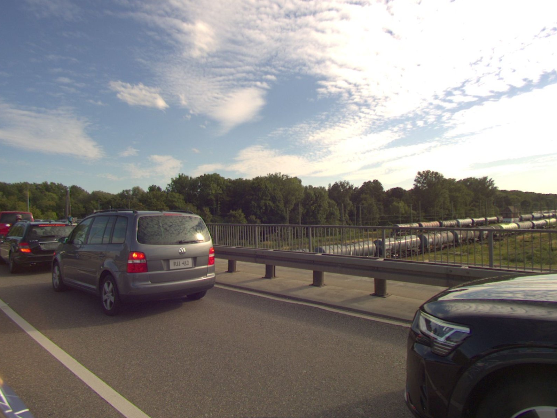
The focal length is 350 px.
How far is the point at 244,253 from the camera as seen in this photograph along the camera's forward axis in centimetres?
801

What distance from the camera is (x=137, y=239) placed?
16.6ft

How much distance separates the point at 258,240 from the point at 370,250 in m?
4.07

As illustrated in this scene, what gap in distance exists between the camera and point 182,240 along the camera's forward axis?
552cm

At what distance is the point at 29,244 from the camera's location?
29.8 ft

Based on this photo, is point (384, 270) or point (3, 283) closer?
point (3, 283)

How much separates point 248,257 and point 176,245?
2.76 meters

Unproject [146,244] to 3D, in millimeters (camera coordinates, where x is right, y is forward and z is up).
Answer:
(-1948, 5059, -500)

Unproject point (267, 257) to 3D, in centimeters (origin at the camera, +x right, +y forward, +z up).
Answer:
(-25, 752, -102)

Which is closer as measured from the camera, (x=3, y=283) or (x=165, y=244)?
(x=165, y=244)

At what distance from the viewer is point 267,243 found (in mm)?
11521

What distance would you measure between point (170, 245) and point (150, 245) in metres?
0.37

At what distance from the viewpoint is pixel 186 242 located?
540 cm

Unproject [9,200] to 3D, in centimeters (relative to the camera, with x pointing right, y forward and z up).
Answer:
(-6173, 7792, 199)

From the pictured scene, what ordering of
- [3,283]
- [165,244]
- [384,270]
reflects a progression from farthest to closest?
[384,270] > [3,283] > [165,244]

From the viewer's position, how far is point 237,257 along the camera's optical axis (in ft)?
26.6

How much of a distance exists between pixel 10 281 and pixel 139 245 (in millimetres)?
5597

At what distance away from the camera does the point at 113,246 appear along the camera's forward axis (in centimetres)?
519

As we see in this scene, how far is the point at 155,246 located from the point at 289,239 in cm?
627

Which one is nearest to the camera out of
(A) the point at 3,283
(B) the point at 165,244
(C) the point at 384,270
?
(B) the point at 165,244

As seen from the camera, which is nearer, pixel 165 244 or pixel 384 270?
pixel 165 244

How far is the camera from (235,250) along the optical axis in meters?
8.11

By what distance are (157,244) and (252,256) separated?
2920mm
